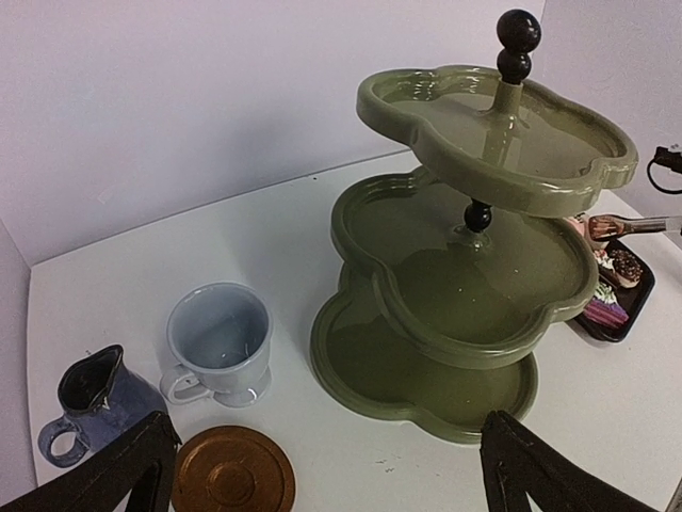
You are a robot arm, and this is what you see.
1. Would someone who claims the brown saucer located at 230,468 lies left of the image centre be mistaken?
No
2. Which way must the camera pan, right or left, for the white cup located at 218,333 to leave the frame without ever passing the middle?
Right
